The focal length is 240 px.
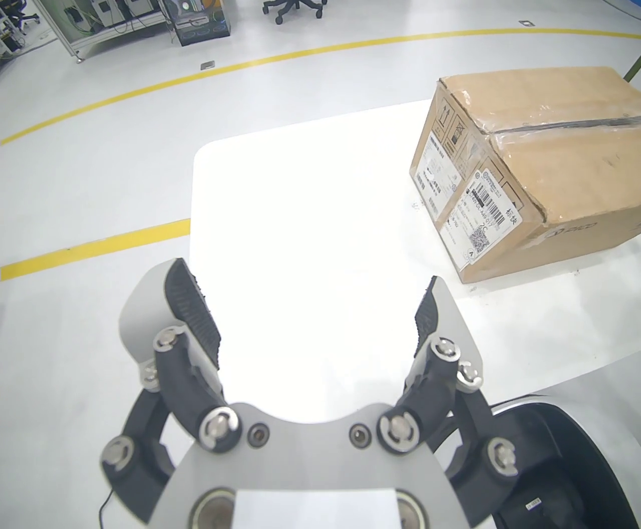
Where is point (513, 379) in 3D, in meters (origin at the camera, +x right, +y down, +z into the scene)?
(0.254, 0.142, 0.285)

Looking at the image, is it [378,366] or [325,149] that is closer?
[378,366]

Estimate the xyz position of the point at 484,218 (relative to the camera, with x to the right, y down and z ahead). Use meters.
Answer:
(0.212, -0.060, 0.287)

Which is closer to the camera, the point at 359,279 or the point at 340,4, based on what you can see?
the point at 359,279

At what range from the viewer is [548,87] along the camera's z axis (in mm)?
254

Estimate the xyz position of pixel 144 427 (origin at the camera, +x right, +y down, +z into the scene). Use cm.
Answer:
(-5.5, 5.2, 7.4)

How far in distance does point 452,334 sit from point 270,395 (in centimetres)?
28.3

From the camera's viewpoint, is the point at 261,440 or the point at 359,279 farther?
the point at 359,279

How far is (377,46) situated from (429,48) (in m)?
0.359

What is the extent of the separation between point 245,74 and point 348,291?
188.6cm

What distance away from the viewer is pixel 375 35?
1691mm

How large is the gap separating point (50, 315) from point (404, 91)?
2.052 metres

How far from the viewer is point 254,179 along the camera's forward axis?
0.453 m

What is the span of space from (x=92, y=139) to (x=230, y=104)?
3.028 ft

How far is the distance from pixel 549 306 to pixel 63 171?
2.163 metres

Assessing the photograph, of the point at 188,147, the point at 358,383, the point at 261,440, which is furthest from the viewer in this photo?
the point at 188,147

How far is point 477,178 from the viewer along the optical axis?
27.6cm

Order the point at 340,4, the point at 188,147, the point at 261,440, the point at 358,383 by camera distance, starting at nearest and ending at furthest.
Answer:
the point at 261,440 < the point at 358,383 < the point at 188,147 < the point at 340,4

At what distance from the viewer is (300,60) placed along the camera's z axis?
1.598 metres

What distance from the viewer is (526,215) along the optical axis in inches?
9.04

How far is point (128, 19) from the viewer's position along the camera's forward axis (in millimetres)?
1948

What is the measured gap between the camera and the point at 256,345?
1.107 feet

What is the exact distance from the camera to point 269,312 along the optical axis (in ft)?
1.159
